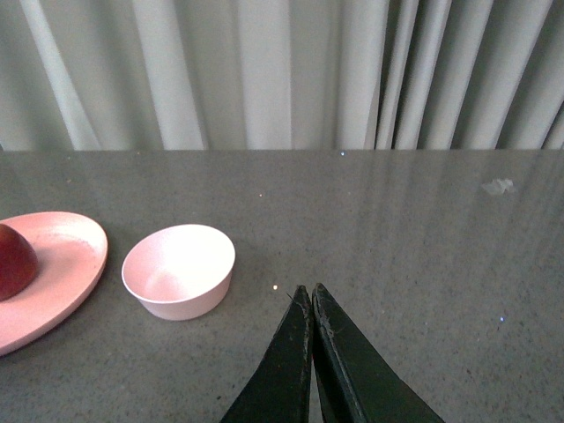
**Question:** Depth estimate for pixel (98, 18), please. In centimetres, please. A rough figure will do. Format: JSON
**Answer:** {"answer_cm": 59}

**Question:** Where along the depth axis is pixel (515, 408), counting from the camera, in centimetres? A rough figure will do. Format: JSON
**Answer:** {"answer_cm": 29}

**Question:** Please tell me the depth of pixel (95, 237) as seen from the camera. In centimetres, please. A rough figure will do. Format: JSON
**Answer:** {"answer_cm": 46}

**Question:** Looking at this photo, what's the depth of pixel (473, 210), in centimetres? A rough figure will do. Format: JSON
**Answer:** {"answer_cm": 54}

